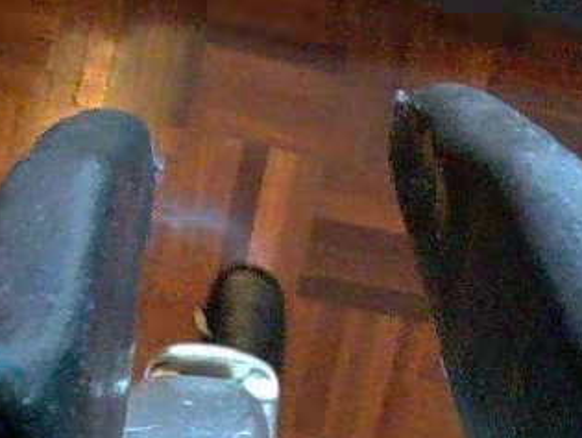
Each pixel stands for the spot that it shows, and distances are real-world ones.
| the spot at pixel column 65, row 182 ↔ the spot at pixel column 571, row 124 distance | 68.3 centimeters |
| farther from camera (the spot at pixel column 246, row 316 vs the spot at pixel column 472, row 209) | the spot at pixel column 246, row 316 |
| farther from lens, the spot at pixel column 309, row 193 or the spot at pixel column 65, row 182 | the spot at pixel column 309, row 193 |
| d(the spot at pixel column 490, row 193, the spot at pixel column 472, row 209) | 0.4 centimeters |
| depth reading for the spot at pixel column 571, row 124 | 68.7 centimeters |
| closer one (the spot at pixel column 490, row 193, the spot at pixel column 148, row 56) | the spot at pixel column 490, row 193 |
